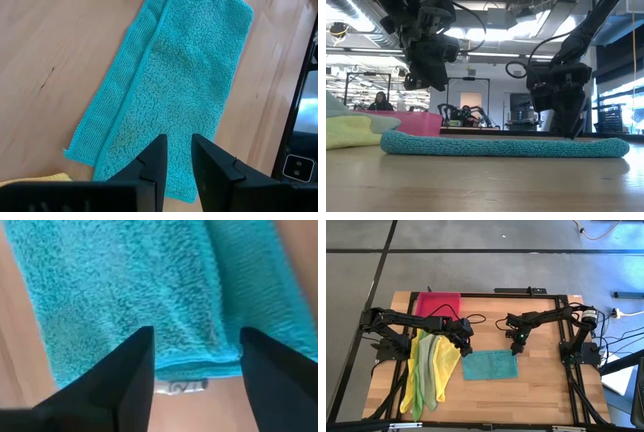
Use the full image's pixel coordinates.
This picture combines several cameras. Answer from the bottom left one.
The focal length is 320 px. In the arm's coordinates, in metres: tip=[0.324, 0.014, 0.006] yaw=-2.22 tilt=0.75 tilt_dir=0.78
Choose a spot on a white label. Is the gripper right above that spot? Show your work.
White label: at (183, 385)
Where the gripper would land: (215, 339)
Error right in the image ≈ -0.017 m
Error up in the image ≈ -0.025 m
Image right, in the arm's axes = (cos(yaw), sin(yaw)) = (cos(-2.22), sin(-2.22)) = (-0.605, -0.797)
Image up, in the arm's axes = (-sin(yaw), cos(yaw)) = (0.797, -0.605)
Move = error right × image right + error up × image up = -0.017 × (-0.605, -0.797) + (-0.025) × (0.797, -0.605) = (-0.010, 0.029) m
Target = tip + move = (0.324, 0.014) + (-0.010, 0.029) = (0.314, 0.043) m
Length of the move = √((-0.010)² + 0.029²) = 0.031 m
Lined up (within 0.02 m)? 0.031 ≥ 0.02, so no
